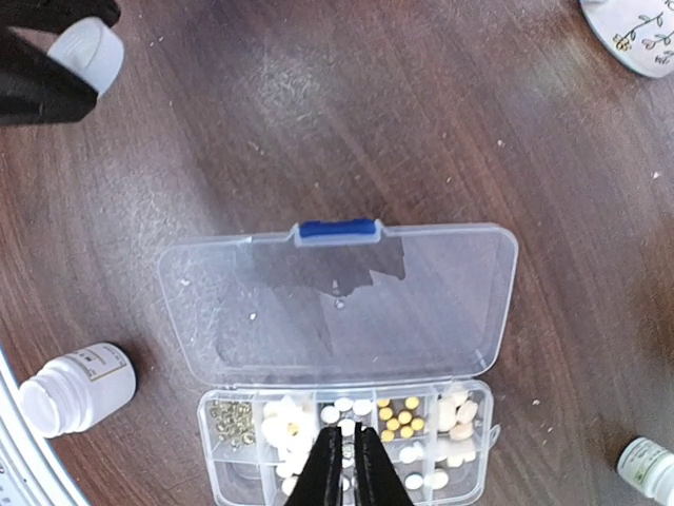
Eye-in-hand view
Q1. Is the tiny pale pill at pixel (467, 411) leftward or rightward of the gripper?
A1. Right

Q2. Is the white bottle at pixel (82, 385) inside 5 cm of the manipulator's finger tips?
A2. No

Q3. In 3D, how far are the fingertips from the stray pill at pixel (329, 413)?
A3. 6.1 cm

Q4. So how far away from us is the tiny pale pill at pixel (467, 411) in this picture?
A4. 14.6 cm

